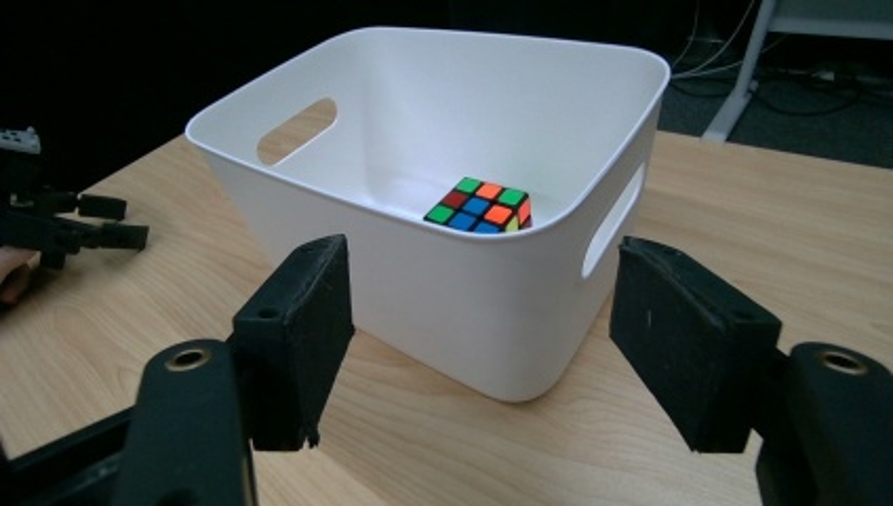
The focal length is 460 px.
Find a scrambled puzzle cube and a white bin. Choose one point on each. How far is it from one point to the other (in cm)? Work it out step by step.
Scrambled puzzle cube: at (485, 207), depth ≈ 31.7 cm
White bin: at (517, 110), depth ≈ 33.8 cm
Gap in the image plane ≈ 7.8 cm
Depth gap = 33.8 − 31.7 = 2.1 cm
Distance = √(gap in the image plane² + depth gap²) = √(7.8² + 2.1²) = 8.1 cm
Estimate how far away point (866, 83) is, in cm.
160.5
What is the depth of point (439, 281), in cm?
20.5
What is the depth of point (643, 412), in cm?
26.3
